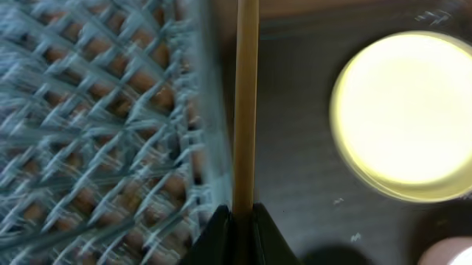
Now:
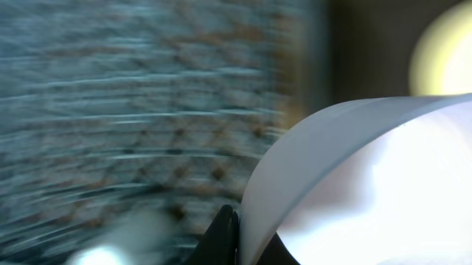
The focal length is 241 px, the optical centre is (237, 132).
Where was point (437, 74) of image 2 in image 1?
[350, 113]
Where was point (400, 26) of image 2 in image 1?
[311, 66]
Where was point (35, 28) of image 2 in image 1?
out of view
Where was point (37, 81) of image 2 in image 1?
out of view
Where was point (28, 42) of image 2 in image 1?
out of view
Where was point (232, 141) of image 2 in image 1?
[151, 208]
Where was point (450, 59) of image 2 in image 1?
[358, 97]
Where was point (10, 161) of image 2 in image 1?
out of view
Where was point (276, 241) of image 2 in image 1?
on the gripper
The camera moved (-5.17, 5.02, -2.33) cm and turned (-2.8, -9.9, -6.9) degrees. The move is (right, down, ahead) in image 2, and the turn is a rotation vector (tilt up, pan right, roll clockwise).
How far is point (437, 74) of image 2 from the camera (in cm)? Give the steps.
In image 1: (350, 113)
Lens distortion: small
With the camera's turn undone = (350, 113) rotated by (2.8, 9.9, 6.9) degrees = (409, 116)
Parallax in y = 116 - 74 = 42 px
Pixels from centre = 116 - 132 = -16 px
Depth = (focal length × move down - pixels from centre × move ahead) / parallax = (241 × 5.02 - (-16) × (-2.33)) / 42 = (1209.82 - 37.28) / 42 = 1172.54 / 42 = 27.9 cm
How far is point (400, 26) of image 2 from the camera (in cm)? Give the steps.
In image 1: (311, 66)
Lens distortion: small
With the camera's turn undone = (311, 66) rotated by (2.8, 9.9, 6.9) degrees = (370, 61)
Parallax in y = 61 - 26 = 35 px
Pixels from centre = 61 - 132 = -71 px
Depth = (focal length × move down - pixels from centre × move ahead) / parallax = (241 × 5.02 - (-71) × (-2.33)) / 35 = (1209.82 - 165.43) / 35 = 1044.39 / 35 = 29.8 cm
